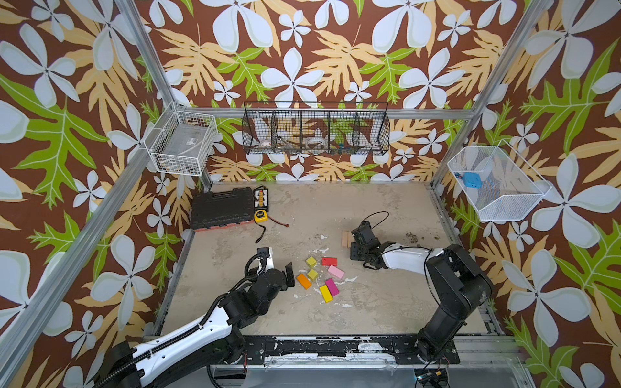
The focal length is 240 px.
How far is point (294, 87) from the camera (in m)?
0.89
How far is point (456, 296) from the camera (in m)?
0.47
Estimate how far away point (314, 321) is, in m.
0.81
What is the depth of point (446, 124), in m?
1.01
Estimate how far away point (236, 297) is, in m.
0.59
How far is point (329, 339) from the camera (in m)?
0.78
